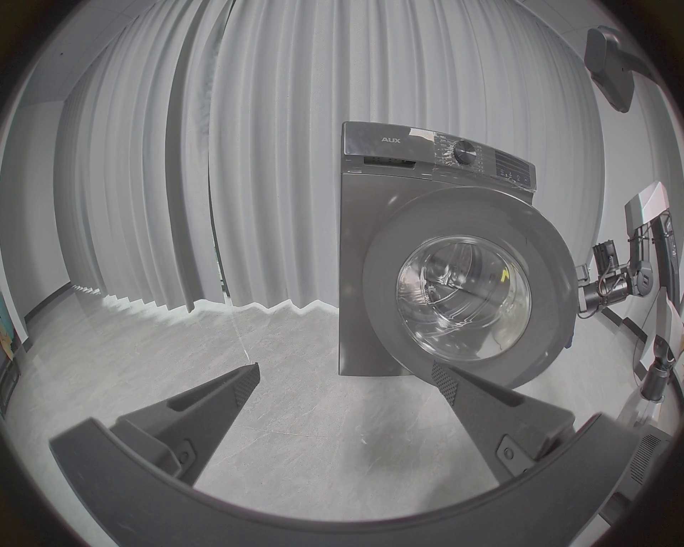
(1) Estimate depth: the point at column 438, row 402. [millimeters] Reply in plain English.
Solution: From the viewpoint of this photo, the point at column 438, row 402 is 554 mm away.
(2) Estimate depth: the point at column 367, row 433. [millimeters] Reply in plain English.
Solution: From the viewpoint of this photo, the point at column 367, row 433 is 473 mm away.
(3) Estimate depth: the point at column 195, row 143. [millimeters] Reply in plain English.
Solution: From the viewpoint of this photo, the point at column 195, row 143 is 667 mm away.
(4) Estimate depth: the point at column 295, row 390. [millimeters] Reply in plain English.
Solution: From the viewpoint of this photo, the point at column 295, row 390 is 619 mm away.
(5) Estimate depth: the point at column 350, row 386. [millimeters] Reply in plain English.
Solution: From the viewpoint of this photo, the point at column 350, row 386 is 646 mm away.
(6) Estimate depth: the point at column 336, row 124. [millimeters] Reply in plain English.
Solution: From the viewpoint of this photo, the point at column 336, row 124 is 712 mm away.
